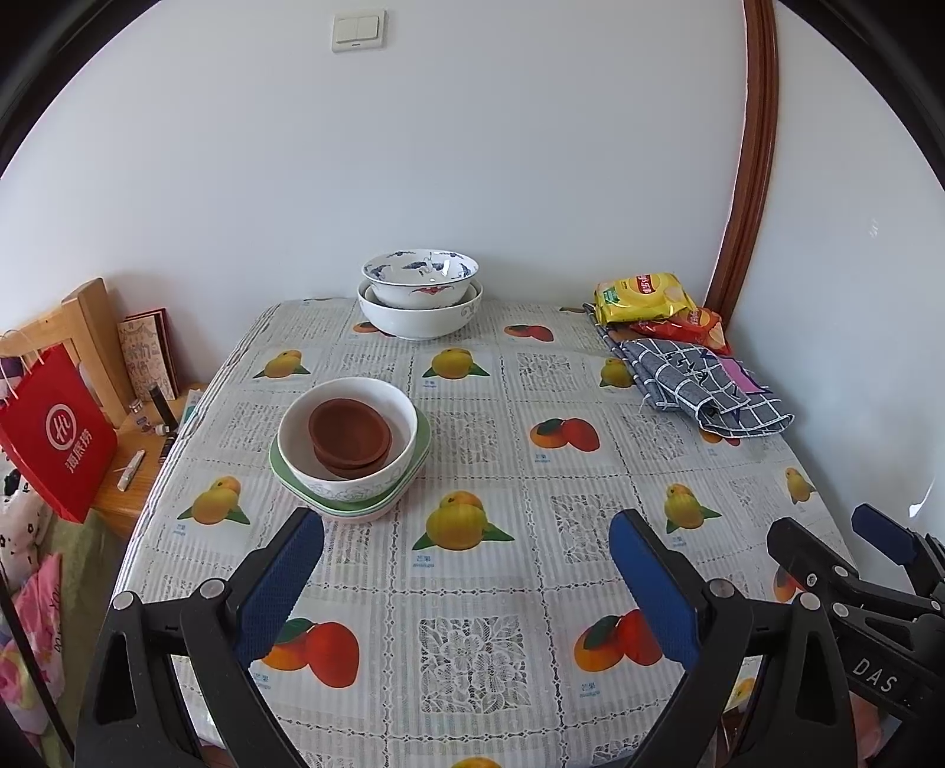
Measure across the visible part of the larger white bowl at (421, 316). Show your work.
True span ≈ 17.1 cm
Edges: (362, 311), (478, 308)
Apparent span = √((478 - 362)² + (311 - 308)²) = 116 px
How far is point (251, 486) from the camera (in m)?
0.32
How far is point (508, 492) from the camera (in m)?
0.35
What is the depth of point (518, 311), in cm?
64.7
